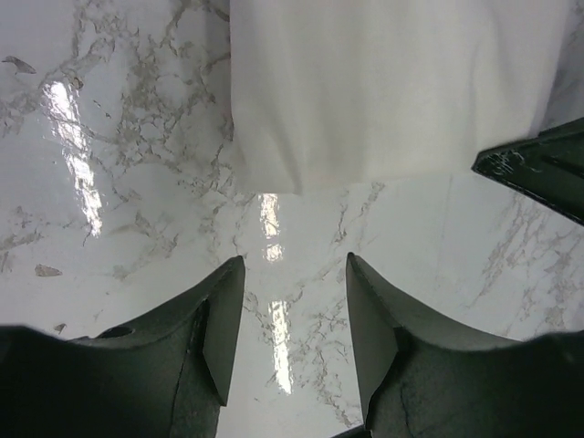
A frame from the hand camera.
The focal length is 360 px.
> The white cloth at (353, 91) closer than 3 cm to the fingertips?
a: No b: Yes
a
